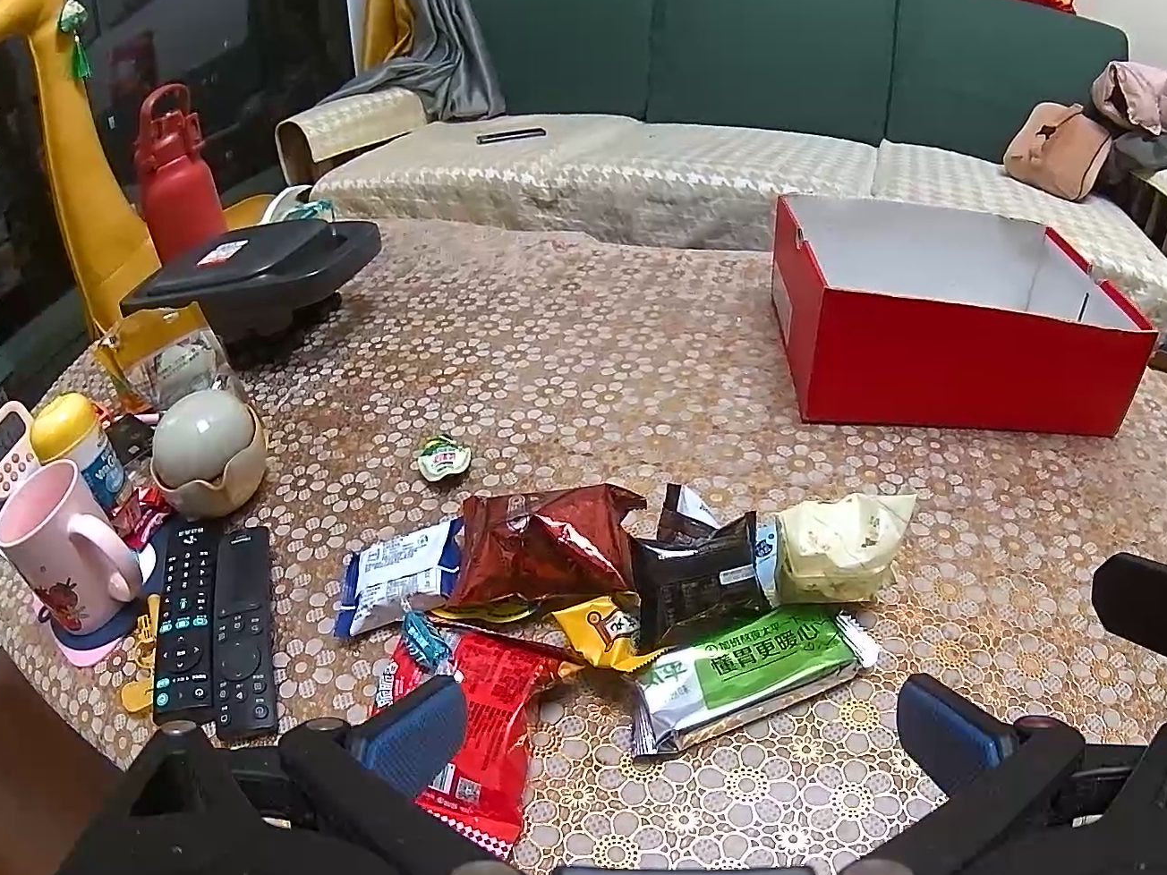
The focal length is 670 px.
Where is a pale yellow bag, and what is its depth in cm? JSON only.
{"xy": [839, 547], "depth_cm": 30.9}
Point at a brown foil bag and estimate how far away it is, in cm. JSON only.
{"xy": [548, 547], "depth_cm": 32.3}
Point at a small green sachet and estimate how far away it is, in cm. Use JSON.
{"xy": [442, 460], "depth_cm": 42.2}
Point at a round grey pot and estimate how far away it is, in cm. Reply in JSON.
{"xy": [208, 454], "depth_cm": 36.2}
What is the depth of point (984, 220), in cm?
55.0
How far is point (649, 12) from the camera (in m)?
1.400
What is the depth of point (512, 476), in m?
0.436
